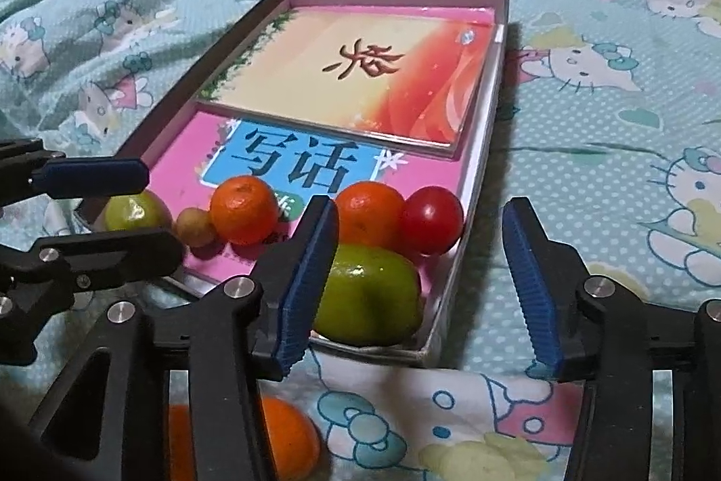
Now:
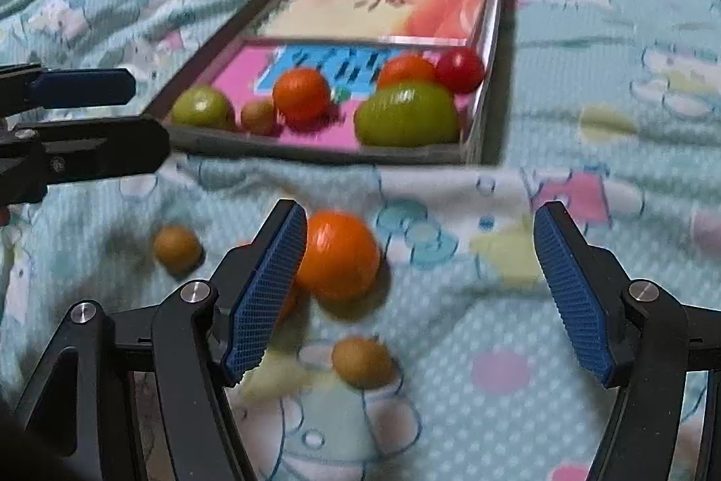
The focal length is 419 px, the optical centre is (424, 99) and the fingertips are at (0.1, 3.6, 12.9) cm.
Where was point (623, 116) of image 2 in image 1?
[632, 281]
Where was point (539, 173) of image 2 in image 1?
[512, 393]
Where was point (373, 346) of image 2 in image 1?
out of view
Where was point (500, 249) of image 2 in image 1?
[455, 467]
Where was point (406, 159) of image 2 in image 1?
[353, 352]
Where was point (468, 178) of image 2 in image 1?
[422, 391]
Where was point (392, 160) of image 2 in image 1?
[336, 350]
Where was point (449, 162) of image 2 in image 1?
[404, 363]
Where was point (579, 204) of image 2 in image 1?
[554, 424]
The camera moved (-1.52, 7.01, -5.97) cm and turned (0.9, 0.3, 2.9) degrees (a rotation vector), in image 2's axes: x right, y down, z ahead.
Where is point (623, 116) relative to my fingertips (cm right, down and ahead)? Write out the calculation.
Match in image 1: (632, 281)
Lens distortion: too large to triangulate
Depth ~ 21.8 cm
Right of the camera ~ 11.3 cm
Down from the camera ~ 1.0 cm
From the fingertips = (right, down, depth) - fingertips = (11.3, 1.0, 21.8) - (0.1, 3.6, 12.9) = (11.2, -2.6, 8.9) cm
Between the fingers? no
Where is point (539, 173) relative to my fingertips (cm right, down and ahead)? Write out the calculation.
Match in image 1: (512, 393)
Lens distortion: too large to triangulate
Depth ~ 17.7 cm
Right of the camera ~ 5.1 cm
Down from the camera ~ 3.2 cm
From the fingertips = (right, down, depth) - fingertips = (5.1, 3.2, 17.7) - (0.1, 3.6, 12.9) = (5.0, -0.4, 4.8) cm
Between the fingers? no
